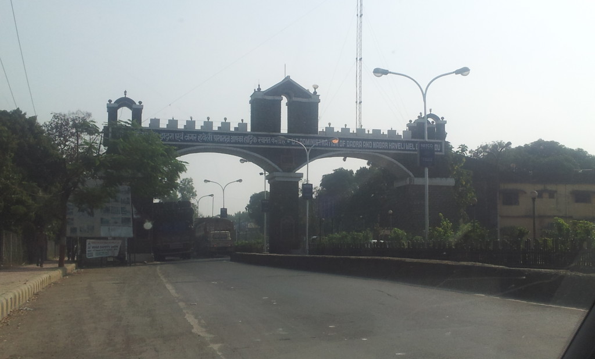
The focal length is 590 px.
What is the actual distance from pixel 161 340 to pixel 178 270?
719 inches

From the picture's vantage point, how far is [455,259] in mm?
21672

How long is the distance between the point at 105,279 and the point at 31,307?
854cm

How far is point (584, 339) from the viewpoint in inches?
122

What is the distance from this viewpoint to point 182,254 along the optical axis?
159ft

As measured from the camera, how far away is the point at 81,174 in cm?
2388

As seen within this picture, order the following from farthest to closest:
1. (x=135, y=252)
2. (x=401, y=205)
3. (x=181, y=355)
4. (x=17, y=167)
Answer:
(x=401, y=205)
(x=135, y=252)
(x=17, y=167)
(x=181, y=355)

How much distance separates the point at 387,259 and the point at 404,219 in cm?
3109

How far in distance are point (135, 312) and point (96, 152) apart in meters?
15.1

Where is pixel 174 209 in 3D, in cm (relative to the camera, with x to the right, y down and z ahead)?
(-975, 240, 4659)

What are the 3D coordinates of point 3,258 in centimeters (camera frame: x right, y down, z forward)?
(-1325, 356, 2642)

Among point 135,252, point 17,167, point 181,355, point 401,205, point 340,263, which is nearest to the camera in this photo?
point 181,355

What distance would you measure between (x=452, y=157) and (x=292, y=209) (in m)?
14.4

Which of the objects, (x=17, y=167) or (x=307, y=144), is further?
(x=307, y=144)

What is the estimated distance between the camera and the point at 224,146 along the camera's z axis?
43906mm

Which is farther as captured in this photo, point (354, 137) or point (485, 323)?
point (354, 137)

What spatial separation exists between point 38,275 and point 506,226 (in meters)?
42.2

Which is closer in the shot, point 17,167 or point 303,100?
point 17,167

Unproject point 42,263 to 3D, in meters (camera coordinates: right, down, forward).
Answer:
(-10.84, 3.58, 24.92)

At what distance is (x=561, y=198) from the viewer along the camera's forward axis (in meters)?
48.7

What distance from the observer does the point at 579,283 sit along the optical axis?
33.3 ft

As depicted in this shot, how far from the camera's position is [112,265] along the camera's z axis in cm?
3341

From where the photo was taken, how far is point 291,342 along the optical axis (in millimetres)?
7520
